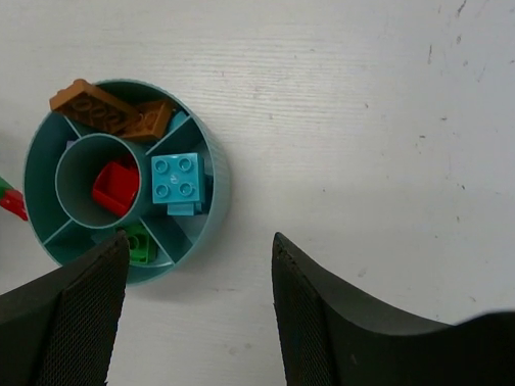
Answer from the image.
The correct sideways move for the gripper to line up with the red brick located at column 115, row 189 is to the left.
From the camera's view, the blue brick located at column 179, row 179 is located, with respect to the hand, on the left.
